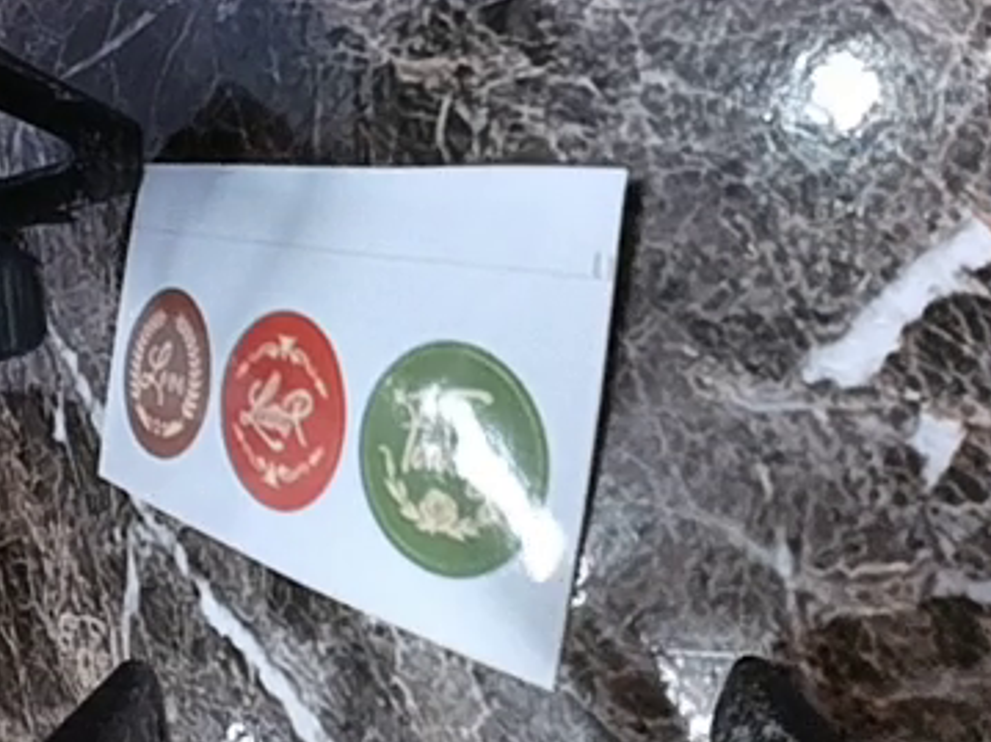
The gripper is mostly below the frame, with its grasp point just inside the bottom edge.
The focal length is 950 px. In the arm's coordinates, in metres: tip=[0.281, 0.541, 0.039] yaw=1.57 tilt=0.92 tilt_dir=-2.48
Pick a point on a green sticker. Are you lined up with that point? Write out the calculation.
Green sticker: at (454, 450)
Going straight down, the gripper lands at: (557, 671)
Gap right in the image ≈ -0.016 m
Gap up in the image ≈ 0.029 m
Image right, in the arm's axes = (cos(yaw), sin(yaw)) = (cos(1.57), sin(1.57)) = (0.001, 1.000)
Image up, in the arm's axes = (-sin(yaw), cos(yaw)) = (-1.000, 0.001)
Move = gap right * image right + gap up * image up = -0.016 * (0.001, 1.000) + 0.029 * (-1.000, 0.001) = (-0.029, -0.016) m
New position = tip + move = (0.281, 0.541) + (-0.029, -0.016) = (0.252, 0.525) m
Length of the move = sqrt((-0.029)^2 + (-0.016)^2) = 0.033 m
Lined up (within 0.02 m)? 0.033 >= 0.02, so no
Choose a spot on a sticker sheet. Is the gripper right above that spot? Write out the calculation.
Sticker sheet: at (357, 379)
Going straight down, the gripper lands at: (557, 671)
Gap right in the image ≈ -0.034 m
Gap up in the image ≈ 0.040 m
Image right, in the arm's axes = (cos(yaw), sin(yaw)) = (cos(1.57), sin(1.57)) = (0.001, 1.000)
Image up, in the arm's axes = (-sin(yaw), cos(yaw)) = (-1.000, 0.001)
Move = gap right * image right + gap up * image up = -0.034 * (0.001, 1.000) + 0.040 * (-1.000, 0.001) = (-0.040, -0.034) m
New position = tip + move = (0.281, 0.541) + (-0.040, -0.034) = (0.241, 0.507) m
Length of the move = sqrt((-0.040)^2 + (-0.034)^2) = 0.052 m
Lined up (within 0.02 m)? 0.052 >= 0.02, so no
